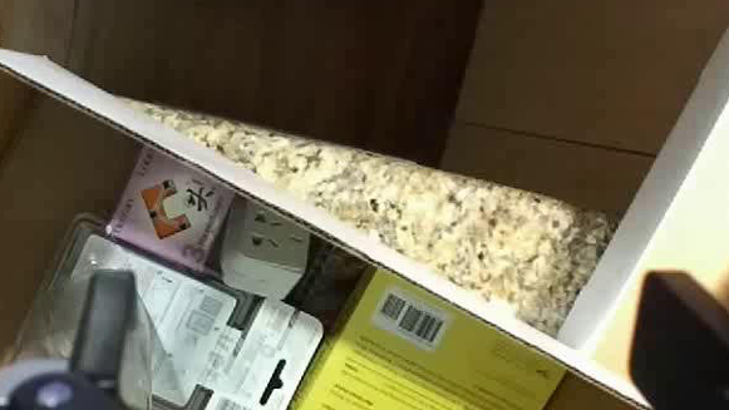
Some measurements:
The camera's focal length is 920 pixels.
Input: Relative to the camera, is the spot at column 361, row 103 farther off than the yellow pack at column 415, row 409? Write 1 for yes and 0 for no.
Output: 1
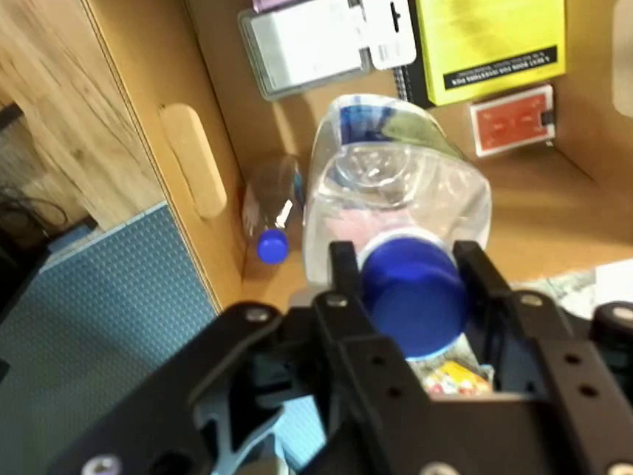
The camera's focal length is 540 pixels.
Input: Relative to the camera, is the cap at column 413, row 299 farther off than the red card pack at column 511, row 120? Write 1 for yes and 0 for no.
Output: 0
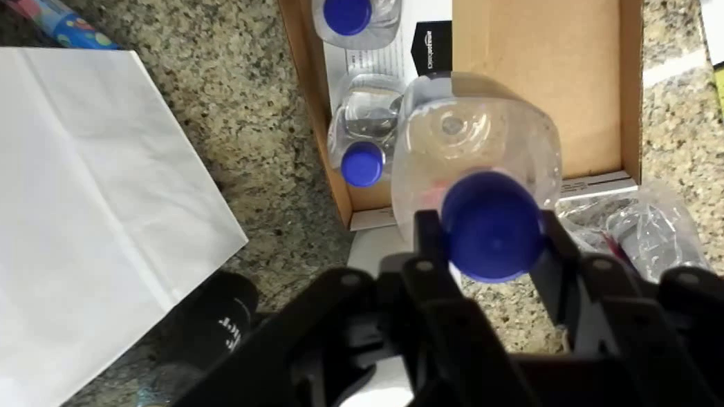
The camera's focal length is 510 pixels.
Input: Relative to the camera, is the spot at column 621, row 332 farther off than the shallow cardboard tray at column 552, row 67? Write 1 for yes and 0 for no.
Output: 0
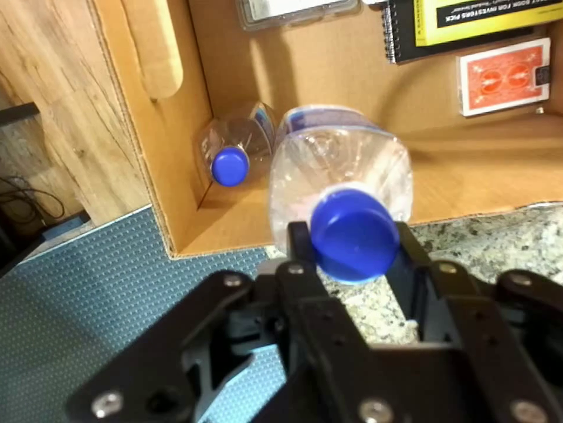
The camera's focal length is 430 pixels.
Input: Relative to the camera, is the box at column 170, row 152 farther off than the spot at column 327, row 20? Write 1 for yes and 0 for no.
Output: 0
